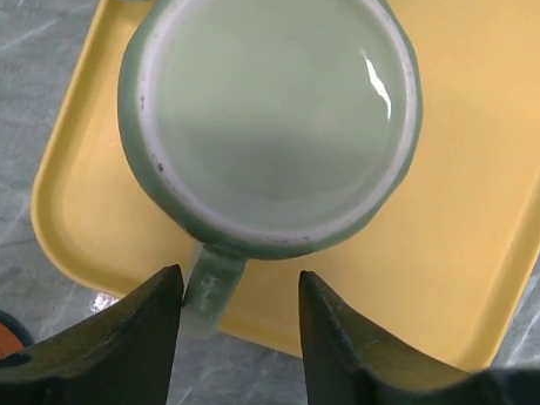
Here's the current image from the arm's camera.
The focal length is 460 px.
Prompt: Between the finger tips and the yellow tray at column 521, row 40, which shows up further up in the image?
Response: The yellow tray at column 521, row 40.

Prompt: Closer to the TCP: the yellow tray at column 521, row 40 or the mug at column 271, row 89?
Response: The mug.

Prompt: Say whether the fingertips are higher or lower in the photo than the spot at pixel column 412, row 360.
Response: Higher.

